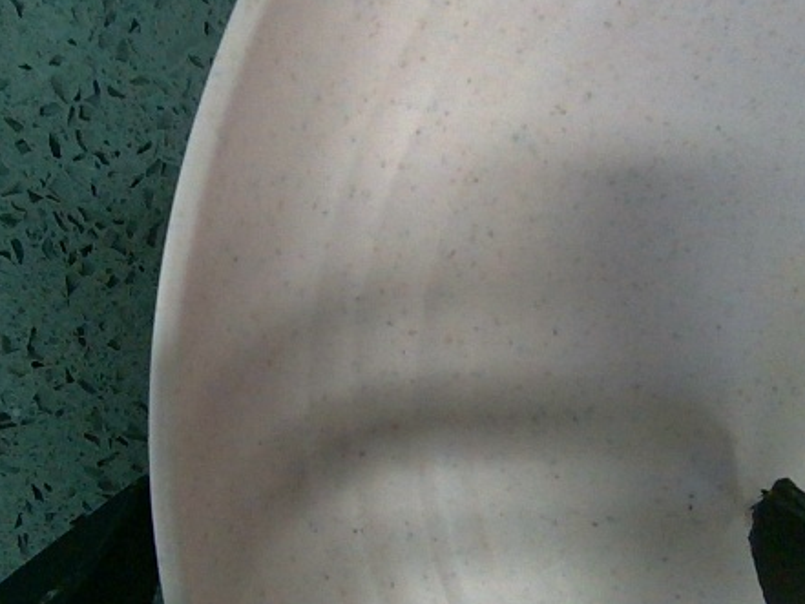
What's the approach-axis offset to the large round matte pink plate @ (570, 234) from the fingertips? I need it in centimeters.

1.9 cm.

Which way in the onboard image, up or down, gets the tool pointing at the large round matte pink plate?

Up.

Exercise: find the lateral displacement from the fingertips to the large round matte pink plate. I need it in centimeters.

1.6 cm right.

